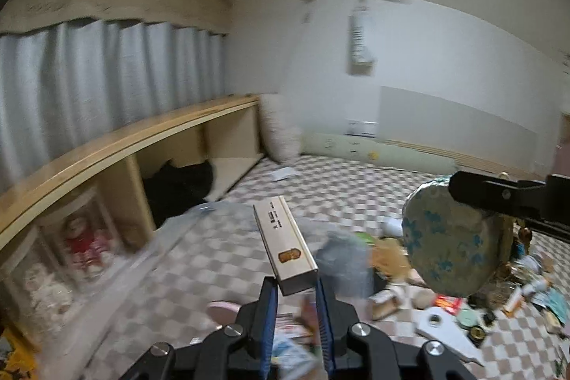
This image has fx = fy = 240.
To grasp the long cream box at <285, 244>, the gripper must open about 2.0 centimetres.
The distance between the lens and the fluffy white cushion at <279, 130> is 101.5 centimetres.
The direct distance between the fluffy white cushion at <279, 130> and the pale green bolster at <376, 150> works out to 52.0 centimetres.
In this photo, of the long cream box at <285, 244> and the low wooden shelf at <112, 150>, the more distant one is the low wooden shelf.
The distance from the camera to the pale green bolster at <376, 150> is 117.6 centimetres.
